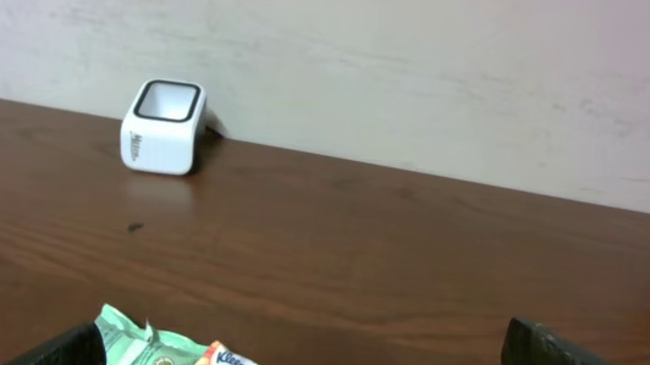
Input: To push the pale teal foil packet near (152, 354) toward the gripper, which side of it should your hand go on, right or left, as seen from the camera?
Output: Left
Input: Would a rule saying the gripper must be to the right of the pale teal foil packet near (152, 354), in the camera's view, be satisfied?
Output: Yes
